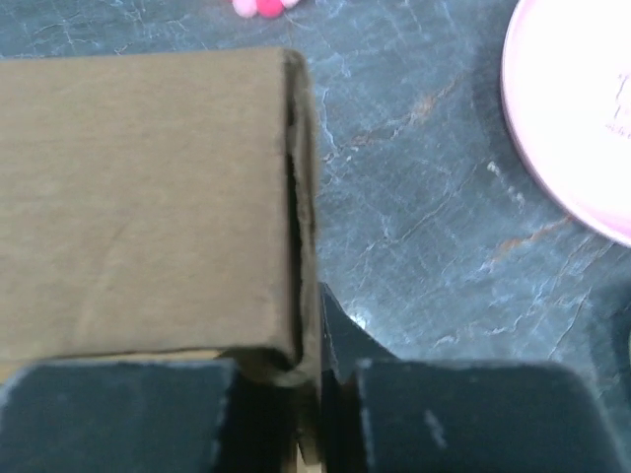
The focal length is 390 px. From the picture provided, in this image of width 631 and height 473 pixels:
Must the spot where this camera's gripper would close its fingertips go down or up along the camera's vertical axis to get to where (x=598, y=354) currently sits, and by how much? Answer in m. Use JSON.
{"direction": "down", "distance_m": 0.047}

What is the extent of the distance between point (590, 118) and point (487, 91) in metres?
0.064

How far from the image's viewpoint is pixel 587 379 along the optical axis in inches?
8.65

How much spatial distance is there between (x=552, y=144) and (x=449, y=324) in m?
0.124

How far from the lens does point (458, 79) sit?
24.2cm

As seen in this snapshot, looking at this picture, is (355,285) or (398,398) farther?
(355,285)

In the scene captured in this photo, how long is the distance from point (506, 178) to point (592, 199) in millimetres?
49

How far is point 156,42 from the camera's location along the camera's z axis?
24.0 cm

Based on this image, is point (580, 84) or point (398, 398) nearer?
point (398, 398)

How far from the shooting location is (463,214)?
230mm

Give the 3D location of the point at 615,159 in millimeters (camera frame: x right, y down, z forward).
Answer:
(184, -48, 232)

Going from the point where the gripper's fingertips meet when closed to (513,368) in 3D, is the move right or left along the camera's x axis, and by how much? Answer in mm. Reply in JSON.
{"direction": "right", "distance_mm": 20}

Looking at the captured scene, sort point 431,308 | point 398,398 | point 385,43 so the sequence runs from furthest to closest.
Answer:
point 385,43 > point 431,308 > point 398,398

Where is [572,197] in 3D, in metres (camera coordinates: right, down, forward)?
(0.149, -0.023, 0.220)

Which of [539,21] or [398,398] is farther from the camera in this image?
[539,21]

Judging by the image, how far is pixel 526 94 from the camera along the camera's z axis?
22.7 centimetres

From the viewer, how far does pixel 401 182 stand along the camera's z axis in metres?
0.232

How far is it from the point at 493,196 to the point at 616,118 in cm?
9.2

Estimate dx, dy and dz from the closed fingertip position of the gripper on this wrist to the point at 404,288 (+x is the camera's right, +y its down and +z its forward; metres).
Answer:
(0.055, 0.009, 0.075)

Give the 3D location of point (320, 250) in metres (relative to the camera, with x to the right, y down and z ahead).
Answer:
(0.004, 0.008, 0.225)

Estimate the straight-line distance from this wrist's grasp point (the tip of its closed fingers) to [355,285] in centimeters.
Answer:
7.9

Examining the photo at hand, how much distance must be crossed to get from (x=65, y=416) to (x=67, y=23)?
0.951ft

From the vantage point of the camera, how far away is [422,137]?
23.6 centimetres

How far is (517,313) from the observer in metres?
0.224

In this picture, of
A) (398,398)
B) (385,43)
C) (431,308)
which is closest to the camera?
(398,398)

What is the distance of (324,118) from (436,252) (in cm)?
10.5

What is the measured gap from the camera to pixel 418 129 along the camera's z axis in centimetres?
23.6
